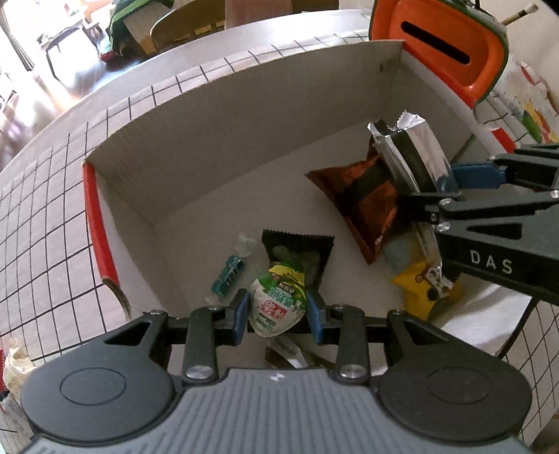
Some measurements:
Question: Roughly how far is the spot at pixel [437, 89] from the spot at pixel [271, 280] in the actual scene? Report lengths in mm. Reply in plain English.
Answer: My estimate is 199 mm.

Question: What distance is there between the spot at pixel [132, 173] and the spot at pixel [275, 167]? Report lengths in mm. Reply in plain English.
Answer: Estimated: 126 mm.

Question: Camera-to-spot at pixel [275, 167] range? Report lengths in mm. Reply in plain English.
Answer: About 234 mm.

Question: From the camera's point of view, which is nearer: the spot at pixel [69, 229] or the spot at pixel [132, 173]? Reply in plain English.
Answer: The spot at pixel [132, 173] is closer to the camera.

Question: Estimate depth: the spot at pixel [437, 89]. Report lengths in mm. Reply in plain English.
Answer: Estimated at 161 mm.

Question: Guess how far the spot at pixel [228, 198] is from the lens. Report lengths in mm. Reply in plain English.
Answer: About 225 mm.

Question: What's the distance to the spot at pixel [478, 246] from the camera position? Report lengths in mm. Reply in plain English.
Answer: 75 mm or so.

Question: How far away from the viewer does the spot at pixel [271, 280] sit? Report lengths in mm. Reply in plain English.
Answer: Depth: 144 mm.

